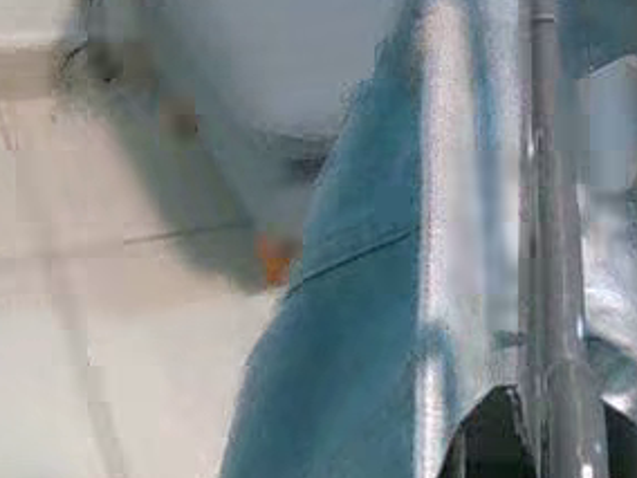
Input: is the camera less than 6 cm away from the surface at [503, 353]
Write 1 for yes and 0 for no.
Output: 0
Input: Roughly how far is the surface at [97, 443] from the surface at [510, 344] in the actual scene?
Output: Approx. 90 cm.
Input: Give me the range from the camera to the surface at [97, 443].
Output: Approx. 98 cm.
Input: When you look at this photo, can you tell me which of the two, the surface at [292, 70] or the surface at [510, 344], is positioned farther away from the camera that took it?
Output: The surface at [292, 70].
